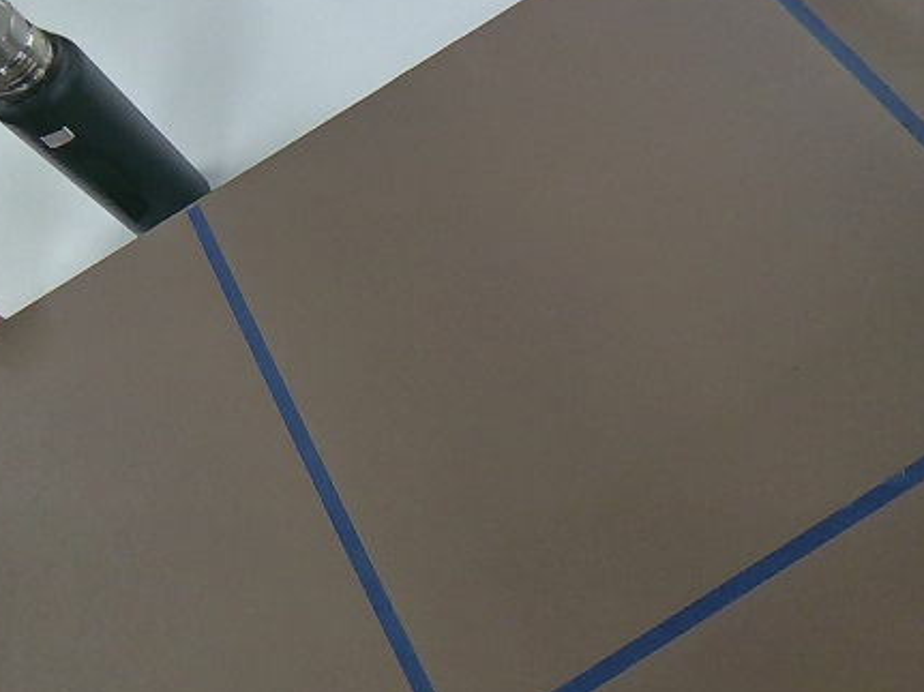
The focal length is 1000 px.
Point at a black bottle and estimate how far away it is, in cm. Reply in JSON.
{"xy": [67, 116], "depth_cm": 63.1}
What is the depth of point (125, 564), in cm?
58.4
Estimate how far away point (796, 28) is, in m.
0.625
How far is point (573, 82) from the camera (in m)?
0.648
